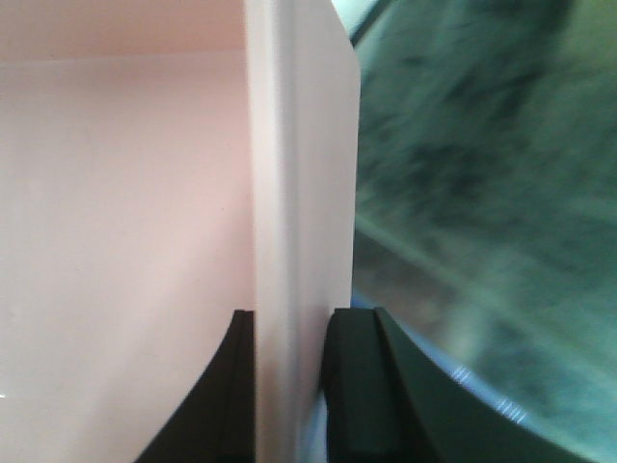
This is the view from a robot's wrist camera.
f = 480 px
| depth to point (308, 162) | 111 mm |
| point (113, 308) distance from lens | 196 mm |
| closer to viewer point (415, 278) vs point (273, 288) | Point (273, 288) |
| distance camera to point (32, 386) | 207 mm |
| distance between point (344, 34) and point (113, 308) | 139 mm |
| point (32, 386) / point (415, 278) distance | 224 mm |
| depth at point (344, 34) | 164 mm |
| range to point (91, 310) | 199 mm |
